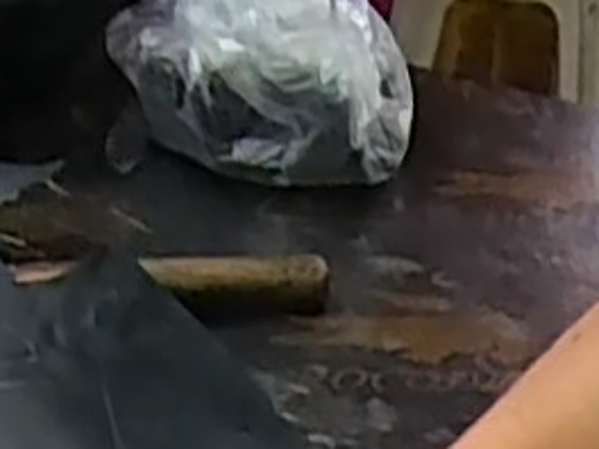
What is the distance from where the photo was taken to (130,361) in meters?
0.523

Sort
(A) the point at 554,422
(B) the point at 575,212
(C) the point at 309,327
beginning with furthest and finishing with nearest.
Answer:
(B) the point at 575,212, (C) the point at 309,327, (A) the point at 554,422

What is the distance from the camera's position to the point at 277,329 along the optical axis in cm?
59.4

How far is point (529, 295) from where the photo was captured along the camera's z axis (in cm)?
62.5

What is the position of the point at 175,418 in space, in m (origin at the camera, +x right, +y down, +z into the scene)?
(-0.045, 0.070, 0.509)

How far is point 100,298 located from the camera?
0.535 metres

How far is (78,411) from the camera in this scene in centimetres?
50.3

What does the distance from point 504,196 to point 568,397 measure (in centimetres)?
36.9

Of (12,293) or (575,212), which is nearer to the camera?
(12,293)

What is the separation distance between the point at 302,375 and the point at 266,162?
6.40 inches

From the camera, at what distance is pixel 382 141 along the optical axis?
0.696 meters

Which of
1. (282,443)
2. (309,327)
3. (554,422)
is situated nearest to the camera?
(554,422)

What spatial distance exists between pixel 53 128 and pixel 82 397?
12.01 inches

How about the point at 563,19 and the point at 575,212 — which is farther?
the point at 563,19

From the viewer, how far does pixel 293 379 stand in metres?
0.565

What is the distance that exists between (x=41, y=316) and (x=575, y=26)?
4.058ft

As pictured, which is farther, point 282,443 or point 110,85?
point 110,85

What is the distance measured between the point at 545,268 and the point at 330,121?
0.122 m

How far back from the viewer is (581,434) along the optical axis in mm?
344

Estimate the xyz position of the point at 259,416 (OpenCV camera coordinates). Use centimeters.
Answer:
(-1.5, 7.2, 52.7)

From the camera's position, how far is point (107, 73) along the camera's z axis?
0.744m

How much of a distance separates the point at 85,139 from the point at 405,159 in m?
0.196

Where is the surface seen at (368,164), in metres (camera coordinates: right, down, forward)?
(0.034, -0.030, 0.692)
